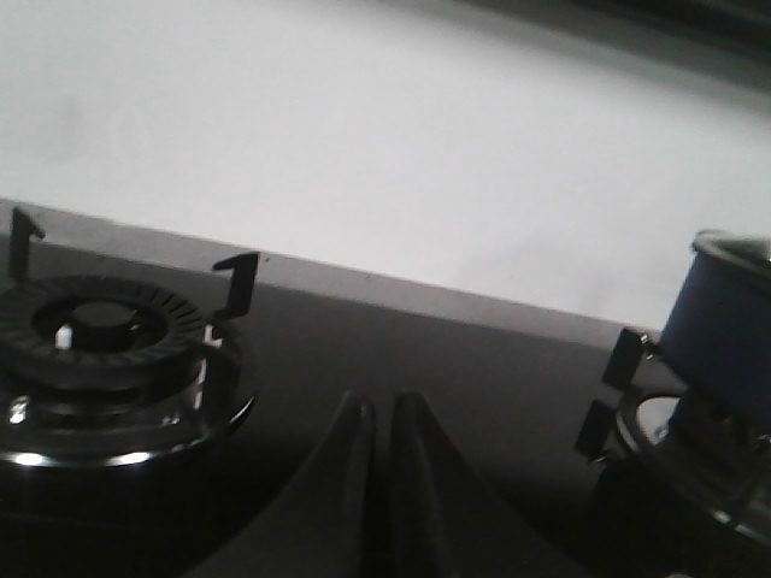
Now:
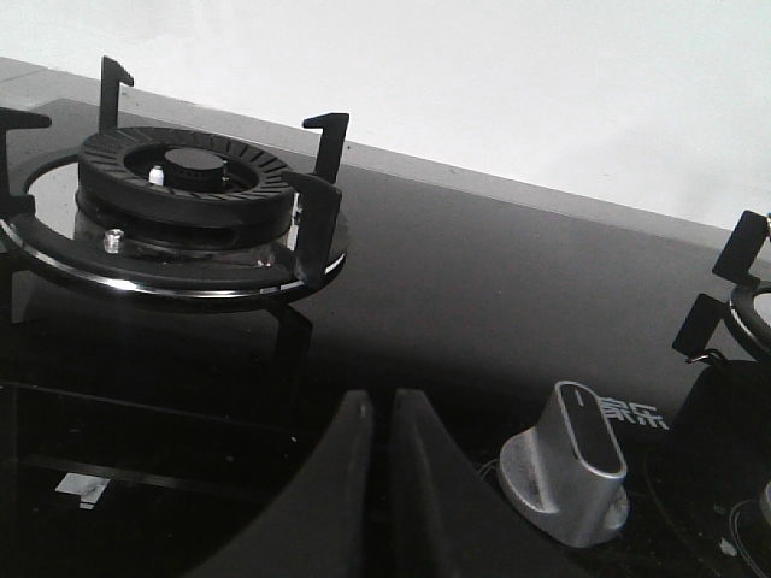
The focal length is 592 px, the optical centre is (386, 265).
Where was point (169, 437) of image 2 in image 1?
out of view
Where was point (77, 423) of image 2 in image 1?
out of view
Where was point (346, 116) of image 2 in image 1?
[255, 255]
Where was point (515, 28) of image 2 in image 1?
[419, 151]
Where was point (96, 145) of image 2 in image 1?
[5, 307]
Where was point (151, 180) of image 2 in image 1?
[58, 342]
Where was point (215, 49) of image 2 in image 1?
[133, 171]
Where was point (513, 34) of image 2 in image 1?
[419, 156]
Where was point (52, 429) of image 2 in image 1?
out of view
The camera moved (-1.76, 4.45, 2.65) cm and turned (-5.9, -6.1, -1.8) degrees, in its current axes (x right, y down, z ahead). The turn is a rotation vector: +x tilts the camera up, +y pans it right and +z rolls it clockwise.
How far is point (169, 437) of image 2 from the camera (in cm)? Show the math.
Same point in image 1: out of view, so can't triangulate
Depth ≈ 19.4 cm
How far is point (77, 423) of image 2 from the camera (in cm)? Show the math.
Same point in image 1: out of view, so can't triangulate
Depth ≈ 19.1 cm
